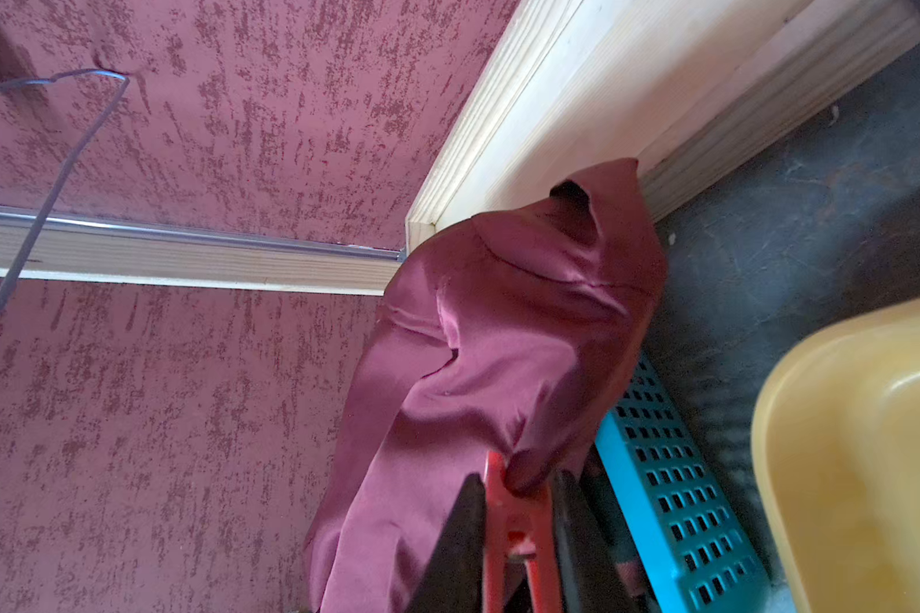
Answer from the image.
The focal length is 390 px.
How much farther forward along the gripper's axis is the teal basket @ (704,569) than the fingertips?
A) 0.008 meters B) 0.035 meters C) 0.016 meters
B)
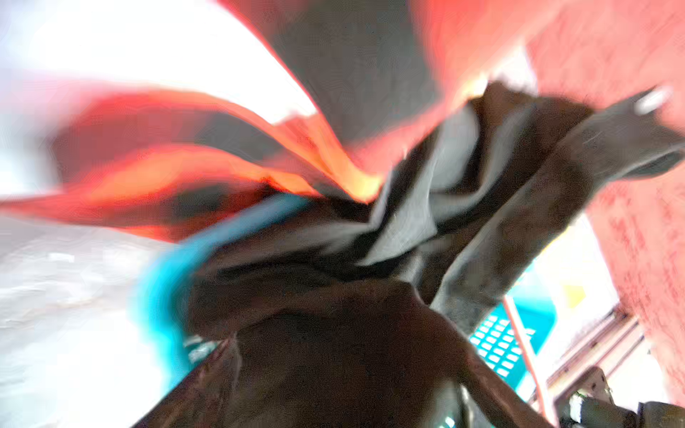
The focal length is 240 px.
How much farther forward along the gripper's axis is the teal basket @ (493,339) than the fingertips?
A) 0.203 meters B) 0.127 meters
B)
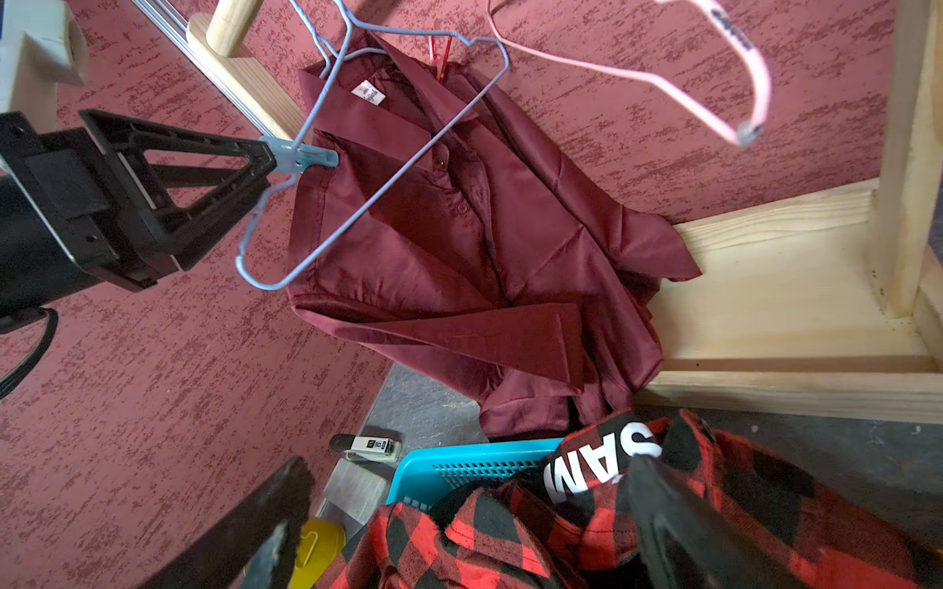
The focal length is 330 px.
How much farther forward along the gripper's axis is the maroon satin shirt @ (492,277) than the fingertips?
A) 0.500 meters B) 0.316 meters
B)
